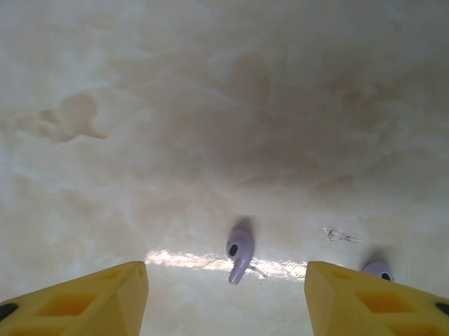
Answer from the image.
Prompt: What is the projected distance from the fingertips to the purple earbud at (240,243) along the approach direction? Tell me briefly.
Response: Estimated 1.5 in.

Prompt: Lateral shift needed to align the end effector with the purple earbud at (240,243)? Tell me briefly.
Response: My estimate is 0.3 in to the right.

